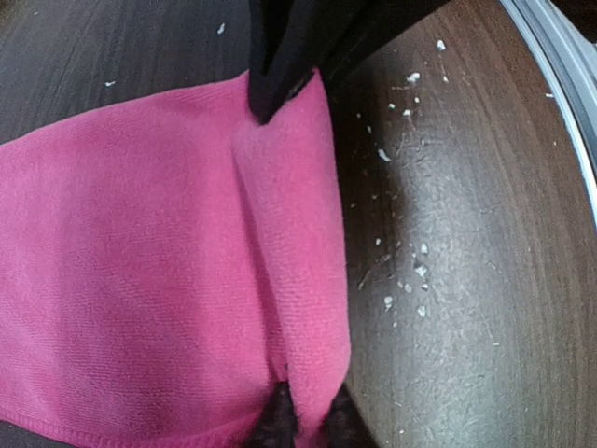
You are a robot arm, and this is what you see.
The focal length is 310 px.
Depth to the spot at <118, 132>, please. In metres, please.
0.11m
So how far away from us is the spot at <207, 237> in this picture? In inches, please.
4in
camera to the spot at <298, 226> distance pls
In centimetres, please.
9cm
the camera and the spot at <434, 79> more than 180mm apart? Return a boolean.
false
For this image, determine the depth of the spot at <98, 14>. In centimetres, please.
15cm
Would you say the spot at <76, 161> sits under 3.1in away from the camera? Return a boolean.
false
